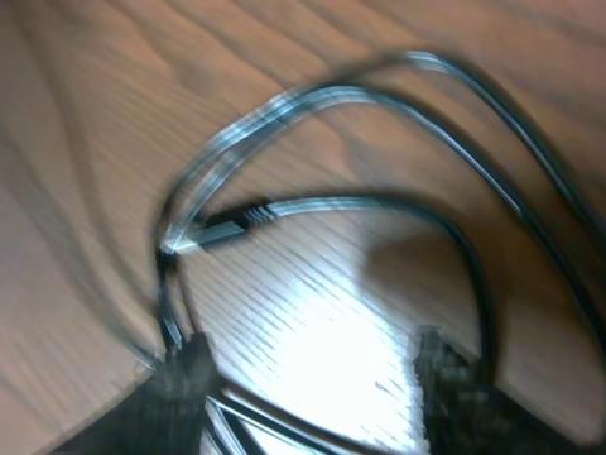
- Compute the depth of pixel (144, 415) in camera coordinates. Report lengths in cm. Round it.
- Depth: 6 centimeters.
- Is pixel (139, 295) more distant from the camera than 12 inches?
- No.
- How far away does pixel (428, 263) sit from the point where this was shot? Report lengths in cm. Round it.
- Approximately 12 centimeters.
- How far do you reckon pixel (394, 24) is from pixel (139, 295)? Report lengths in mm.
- The distance is about 143 millimeters.
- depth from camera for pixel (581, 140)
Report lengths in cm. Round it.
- I'd say 11 centimeters.
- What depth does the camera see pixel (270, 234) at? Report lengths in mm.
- The depth is 146 millimeters.
